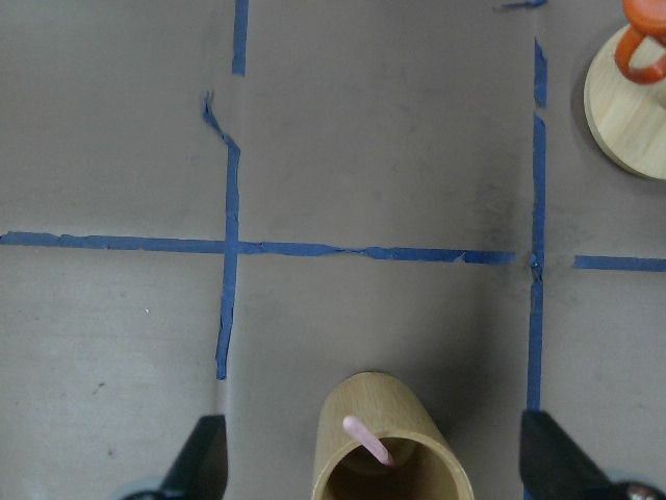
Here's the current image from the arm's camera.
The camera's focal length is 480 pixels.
Straight-line range from the fingertips to the stick at <365, 438>: 9 cm.
